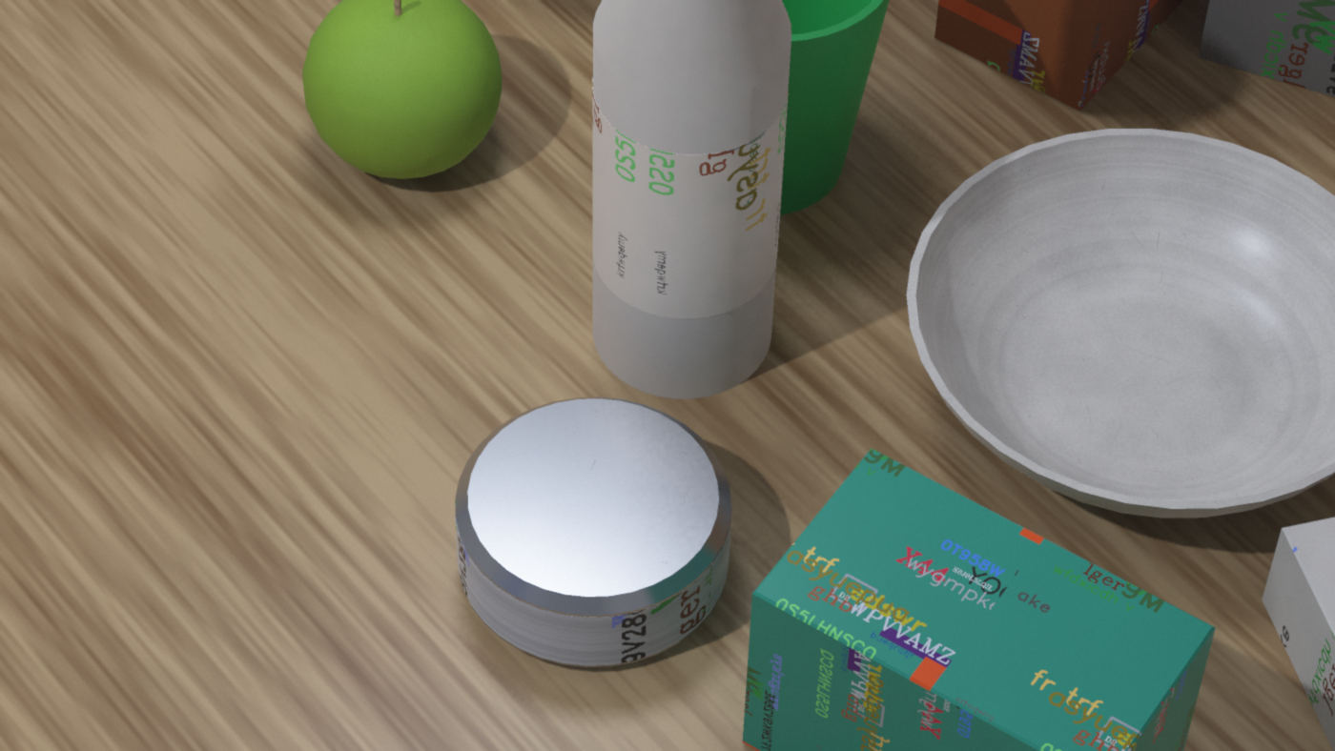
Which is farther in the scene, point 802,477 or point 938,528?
point 802,477

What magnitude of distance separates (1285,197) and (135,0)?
0.421 m

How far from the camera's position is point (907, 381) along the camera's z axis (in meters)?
1.046

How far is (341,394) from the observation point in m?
1.038

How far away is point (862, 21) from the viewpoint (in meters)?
1.021

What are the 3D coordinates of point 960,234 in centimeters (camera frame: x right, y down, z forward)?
(9.7, -4.7, 105.0)

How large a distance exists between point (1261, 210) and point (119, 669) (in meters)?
0.407

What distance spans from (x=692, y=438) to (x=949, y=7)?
0.770 ft

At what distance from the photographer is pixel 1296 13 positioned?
43.86 inches

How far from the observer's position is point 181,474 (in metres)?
1.015

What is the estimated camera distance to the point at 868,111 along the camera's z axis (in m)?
1.127

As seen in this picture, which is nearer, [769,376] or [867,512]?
[867,512]

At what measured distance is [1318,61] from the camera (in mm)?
1126

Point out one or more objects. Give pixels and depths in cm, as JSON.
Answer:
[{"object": "can", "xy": [593, 531], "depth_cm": 95.9}]

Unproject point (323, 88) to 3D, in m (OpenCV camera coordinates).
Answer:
(-0.116, -0.097, 1.065)

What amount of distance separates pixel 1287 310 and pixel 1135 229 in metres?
0.059

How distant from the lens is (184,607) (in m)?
0.981

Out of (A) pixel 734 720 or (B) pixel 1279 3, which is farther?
(B) pixel 1279 3
